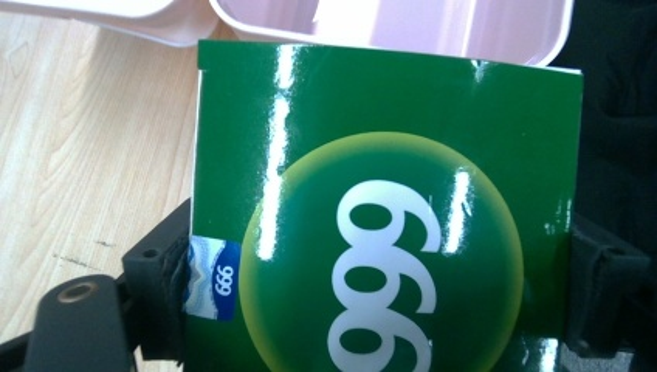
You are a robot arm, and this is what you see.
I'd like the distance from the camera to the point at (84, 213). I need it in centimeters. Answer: 27.5 centimeters.
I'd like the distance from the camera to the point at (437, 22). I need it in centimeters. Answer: 27.1 centimeters.
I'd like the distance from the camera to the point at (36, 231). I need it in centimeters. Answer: 27.6 centimeters.
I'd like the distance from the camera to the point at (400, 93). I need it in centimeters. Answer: 6.9 centimeters.
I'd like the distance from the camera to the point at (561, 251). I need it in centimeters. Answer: 7.1 centimeters.
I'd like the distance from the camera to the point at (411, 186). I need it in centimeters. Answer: 6.9 centimeters.
